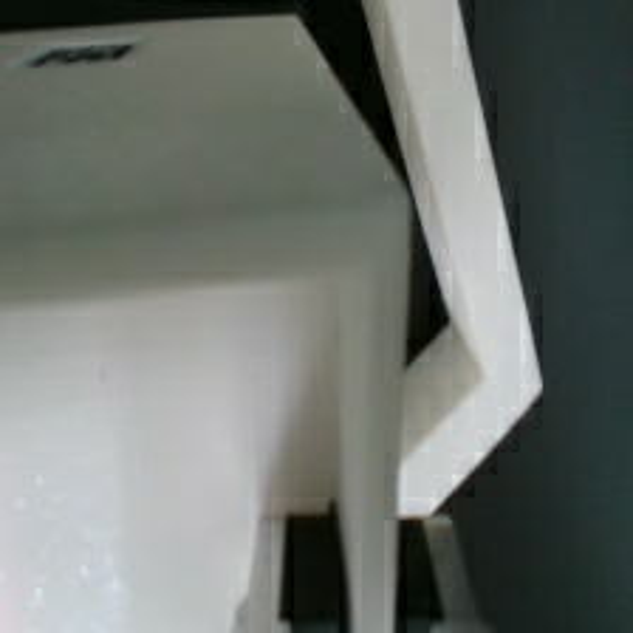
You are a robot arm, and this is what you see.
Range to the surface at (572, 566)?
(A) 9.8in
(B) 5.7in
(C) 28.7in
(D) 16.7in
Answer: A
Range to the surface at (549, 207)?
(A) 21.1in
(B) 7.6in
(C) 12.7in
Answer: B
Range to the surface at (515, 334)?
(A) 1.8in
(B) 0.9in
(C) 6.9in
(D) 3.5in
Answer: C
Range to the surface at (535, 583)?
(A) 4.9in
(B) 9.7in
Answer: B
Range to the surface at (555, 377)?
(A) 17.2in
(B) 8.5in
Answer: B
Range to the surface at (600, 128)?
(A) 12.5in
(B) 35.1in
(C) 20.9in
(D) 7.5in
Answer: D
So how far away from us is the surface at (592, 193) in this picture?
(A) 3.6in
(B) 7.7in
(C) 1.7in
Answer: B
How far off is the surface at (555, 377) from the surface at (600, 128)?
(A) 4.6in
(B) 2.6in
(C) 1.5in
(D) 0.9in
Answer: B
